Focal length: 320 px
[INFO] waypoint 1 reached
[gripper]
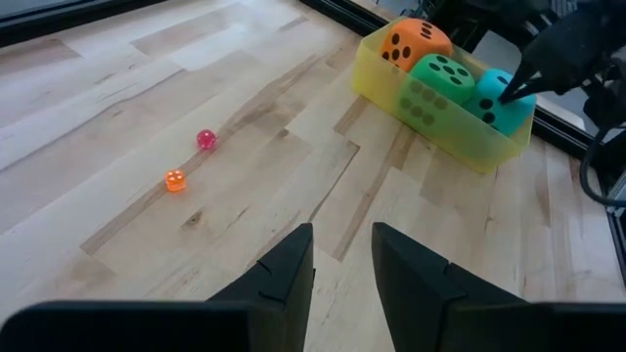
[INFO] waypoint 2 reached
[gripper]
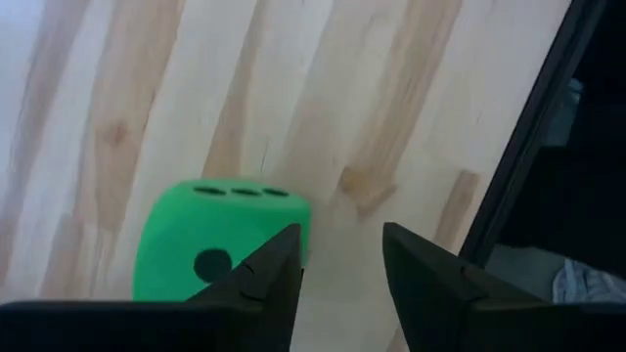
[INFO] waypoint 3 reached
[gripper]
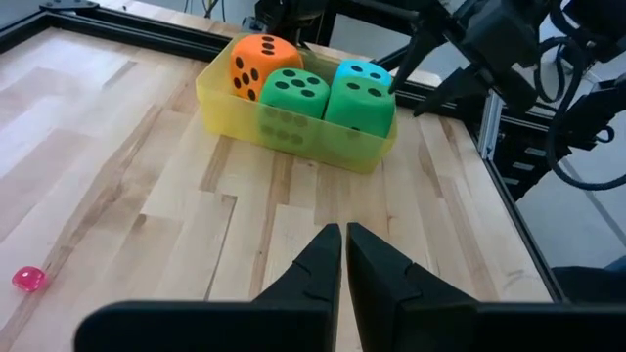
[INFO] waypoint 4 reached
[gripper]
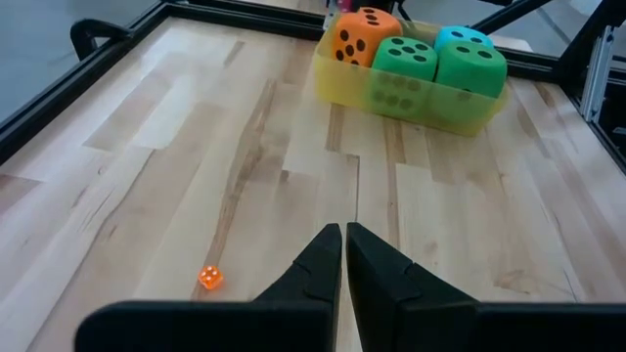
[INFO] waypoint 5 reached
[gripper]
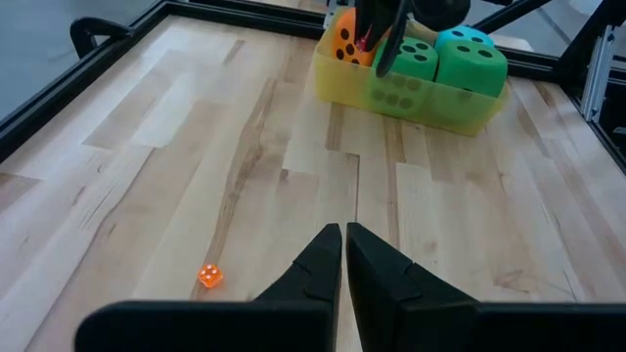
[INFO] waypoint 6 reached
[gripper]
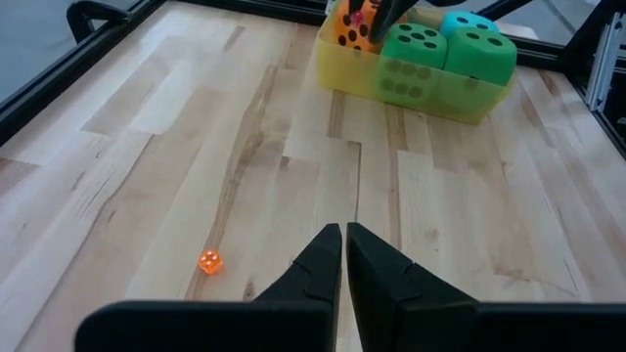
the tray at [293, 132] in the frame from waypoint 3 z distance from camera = 39 cm
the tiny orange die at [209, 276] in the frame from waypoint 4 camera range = 26 cm
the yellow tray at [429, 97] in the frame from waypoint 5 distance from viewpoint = 41 cm
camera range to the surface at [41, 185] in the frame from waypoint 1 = 25 cm
